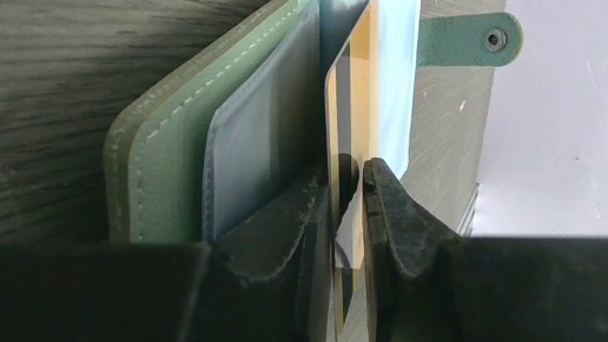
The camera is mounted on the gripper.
(1) L/R offset to the gold credit card @ [351, 76] from the tips?
Solution: Right 0.2 cm.
(2) How far forward until the jaws are level with the gold credit card @ [351, 76]?
Solution: 0.7 cm.
(3) How far do the fingertips need to slide left or right to match up with the sage-green folding wallet @ [157, 137]?
a. left 2.7 cm
b. right 2.7 cm
Solution: a
(4) The sage-green folding wallet @ [157, 137] — depth?
a. 4.2 cm
b. 7.5 cm
c. 24.7 cm
d. 13.6 cm
Solution: b
